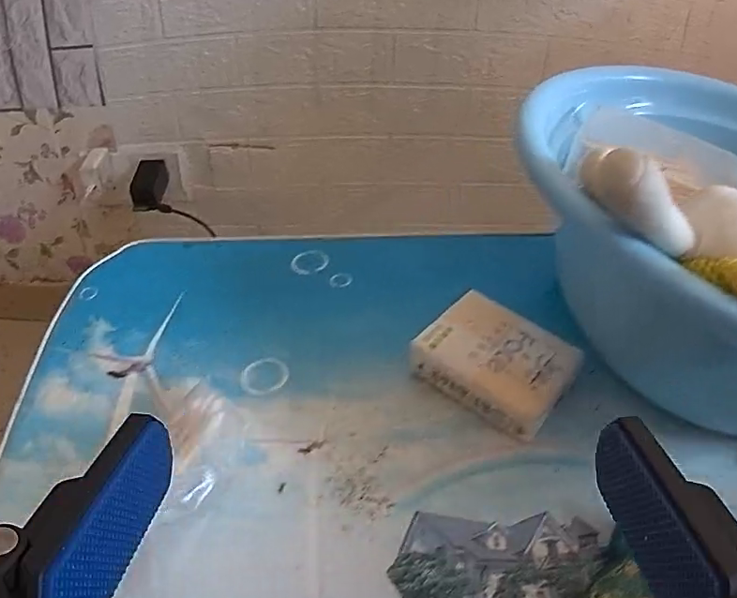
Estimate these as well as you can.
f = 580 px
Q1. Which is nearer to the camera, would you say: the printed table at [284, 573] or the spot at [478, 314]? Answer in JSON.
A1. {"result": "printed table at [284, 573]"}

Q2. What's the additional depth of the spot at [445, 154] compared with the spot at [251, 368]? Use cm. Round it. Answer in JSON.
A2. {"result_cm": 51}

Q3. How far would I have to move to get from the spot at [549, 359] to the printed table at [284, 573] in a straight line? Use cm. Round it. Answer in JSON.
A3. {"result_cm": 14}

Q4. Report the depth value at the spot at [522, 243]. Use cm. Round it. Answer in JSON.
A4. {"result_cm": 33}

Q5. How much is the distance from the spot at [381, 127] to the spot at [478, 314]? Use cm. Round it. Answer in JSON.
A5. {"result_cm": 54}

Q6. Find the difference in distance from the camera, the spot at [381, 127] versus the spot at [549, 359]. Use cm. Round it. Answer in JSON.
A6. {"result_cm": 51}

